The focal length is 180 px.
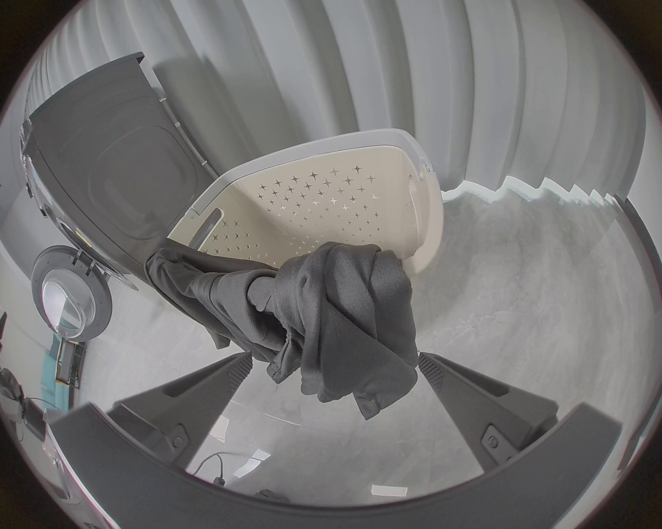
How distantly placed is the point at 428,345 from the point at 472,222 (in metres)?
0.437

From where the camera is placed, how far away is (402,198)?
26.6 cm

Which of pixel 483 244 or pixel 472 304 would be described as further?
pixel 483 244

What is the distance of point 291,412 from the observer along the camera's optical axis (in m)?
0.342

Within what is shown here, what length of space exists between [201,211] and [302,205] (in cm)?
21.0

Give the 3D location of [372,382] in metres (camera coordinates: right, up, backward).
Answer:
(0.029, -0.083, -0.110)

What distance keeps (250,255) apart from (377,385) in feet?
1.297

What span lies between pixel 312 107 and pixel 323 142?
33.3cm

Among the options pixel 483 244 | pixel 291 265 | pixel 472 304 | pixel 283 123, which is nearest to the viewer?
pixel 291 265

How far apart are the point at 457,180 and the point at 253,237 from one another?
2.357ft

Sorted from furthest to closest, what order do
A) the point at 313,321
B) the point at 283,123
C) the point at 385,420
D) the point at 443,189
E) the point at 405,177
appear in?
the point at 443,189, the point at 283,123, the point at 385,420, the point at 405,177, the point at 313,321

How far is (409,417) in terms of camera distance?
27.7cm

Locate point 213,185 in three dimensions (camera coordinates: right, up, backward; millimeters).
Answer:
(-246, 164, -311)

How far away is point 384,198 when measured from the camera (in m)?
0.302

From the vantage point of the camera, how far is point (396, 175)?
0.807ft

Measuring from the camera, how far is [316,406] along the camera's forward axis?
34.0cm

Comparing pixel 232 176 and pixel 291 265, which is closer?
pixel 291 265

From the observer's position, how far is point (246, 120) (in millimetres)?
437

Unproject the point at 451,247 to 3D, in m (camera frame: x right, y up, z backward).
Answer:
(0.356, 0.049, -0.469)

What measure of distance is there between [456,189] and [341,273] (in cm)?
76.6

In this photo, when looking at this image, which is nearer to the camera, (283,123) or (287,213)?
(287,213)

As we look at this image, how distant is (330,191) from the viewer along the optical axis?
32.7 cm

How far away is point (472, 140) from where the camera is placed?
1.425 feet
